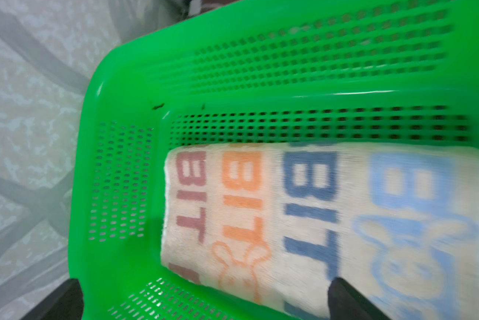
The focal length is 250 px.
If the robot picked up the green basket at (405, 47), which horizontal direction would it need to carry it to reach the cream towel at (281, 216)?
left
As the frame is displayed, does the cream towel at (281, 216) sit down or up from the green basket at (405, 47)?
down
